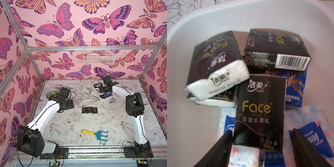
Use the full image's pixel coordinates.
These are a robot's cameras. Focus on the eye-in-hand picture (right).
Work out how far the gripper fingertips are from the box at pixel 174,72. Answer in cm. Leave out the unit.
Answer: 10.2
